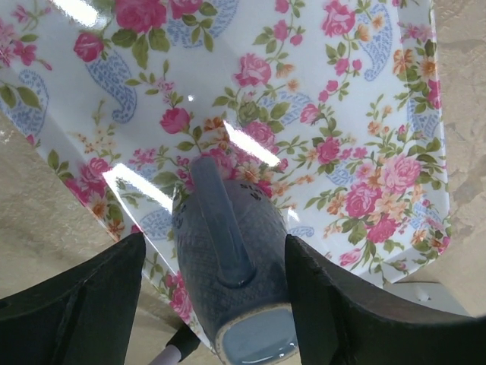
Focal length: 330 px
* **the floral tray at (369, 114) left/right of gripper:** Right.
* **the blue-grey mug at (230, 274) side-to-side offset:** 0.7 centimeters to the right.
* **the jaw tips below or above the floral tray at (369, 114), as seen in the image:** Below.
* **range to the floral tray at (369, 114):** 20.6 centimeters.
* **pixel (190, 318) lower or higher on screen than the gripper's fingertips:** Lower.
